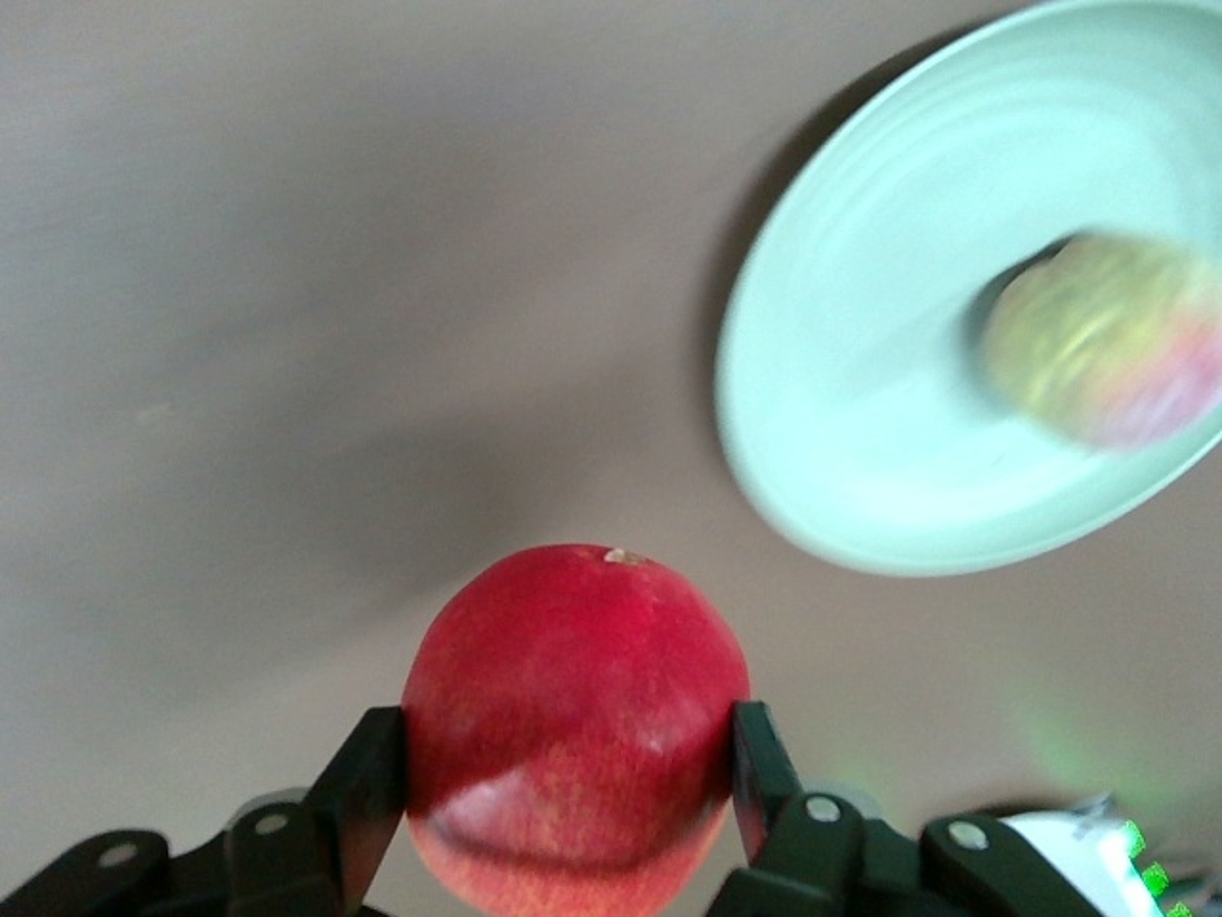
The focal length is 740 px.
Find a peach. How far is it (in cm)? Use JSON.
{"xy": [1110, 346], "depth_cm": 23.9}
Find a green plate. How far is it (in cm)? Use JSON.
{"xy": [860, 383], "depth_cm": 30.0}
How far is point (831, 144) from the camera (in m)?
0.231
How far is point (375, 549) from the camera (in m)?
0.334
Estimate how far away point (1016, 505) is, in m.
0.340
